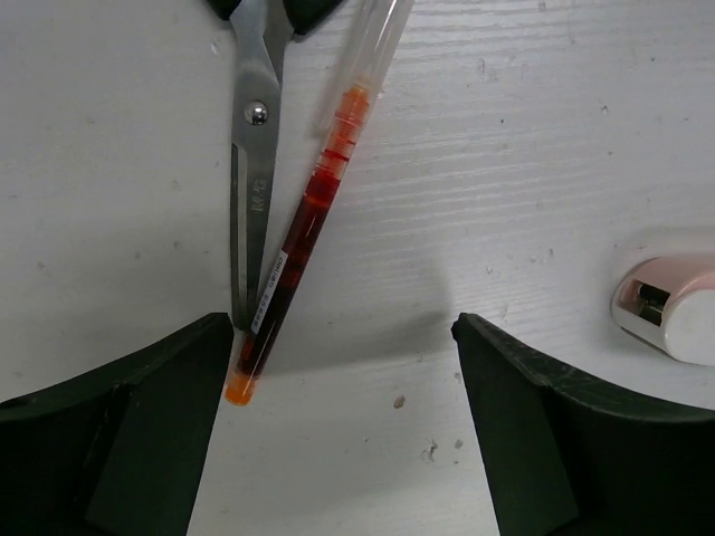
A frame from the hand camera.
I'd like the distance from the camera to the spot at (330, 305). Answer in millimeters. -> Around 153mm.
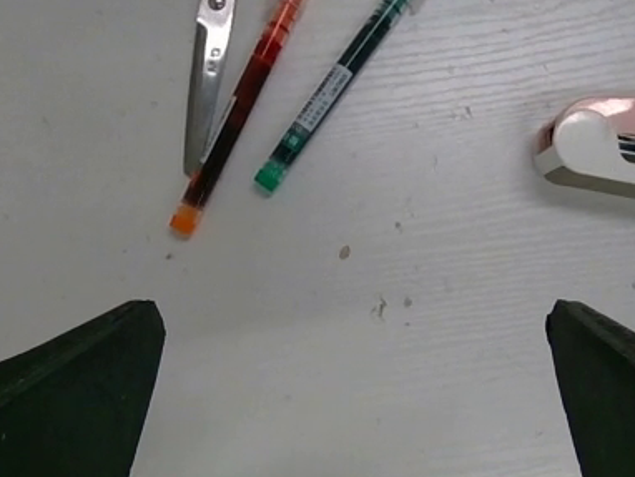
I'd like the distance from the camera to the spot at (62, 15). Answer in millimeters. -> Around 274mm.
